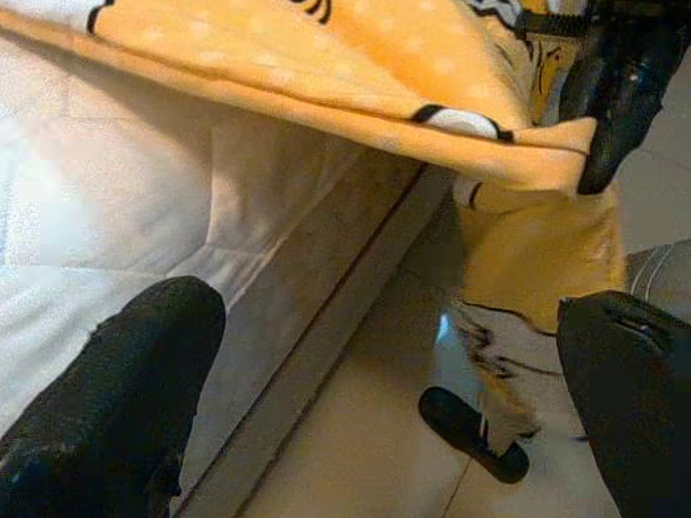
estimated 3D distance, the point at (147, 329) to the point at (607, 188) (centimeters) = 23.1
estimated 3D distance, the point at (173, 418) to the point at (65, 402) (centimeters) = 2.0
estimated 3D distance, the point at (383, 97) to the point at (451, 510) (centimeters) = 72.5
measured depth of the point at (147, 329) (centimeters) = 7.6
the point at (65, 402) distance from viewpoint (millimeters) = 62
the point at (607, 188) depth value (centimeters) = 24.9
